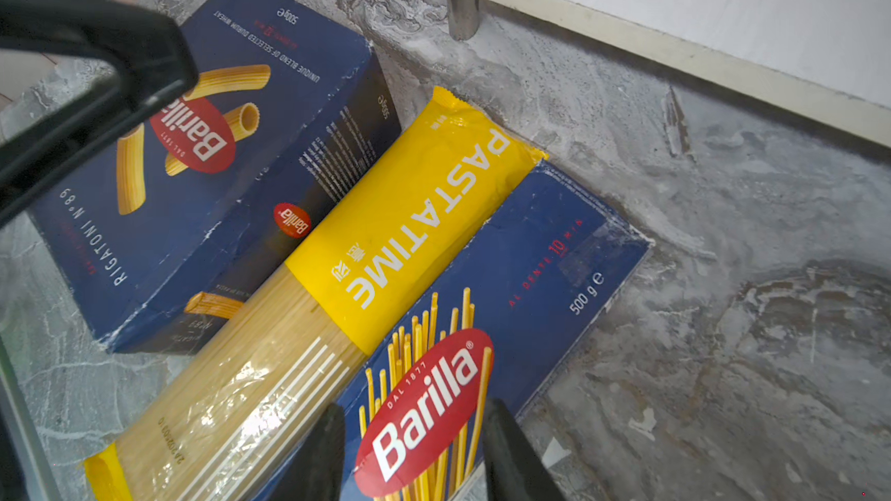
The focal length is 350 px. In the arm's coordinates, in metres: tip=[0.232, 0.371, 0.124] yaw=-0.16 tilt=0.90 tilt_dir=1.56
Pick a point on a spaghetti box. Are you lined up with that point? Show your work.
Spaghetti box: at (170, 226)
Going straight down, the gripper lands at: (433, 407)
Gap right in the picture ≈ -0.132 m
Gap up in the picture ≈ 0.082 m
Picture right, in the arm's axes = (cos(yaw), sin(yaw)) = (cos(-0.16), sin(-0.16)) = (0.987, -0.159)
Picture up, in the arm's axes = (-sin(yaw), cos(yaw)) = (0.159, 0.987)
Move = gap right · picture right + gap up · picture up = -0.132 · (0.987, -0.159) + 0.082 · (0.159, 0.987) = (-0.117, 0.102) m
Target = tip + move = (0.232, 0.371) + (-0.117, 0.102) = (0.115, 0.473) m
Length of the move = √((-0.117)² + 0.102²) = 0.155 m
Lined up (within 0.02 m)? 0.155 ≥ 0.02, so no
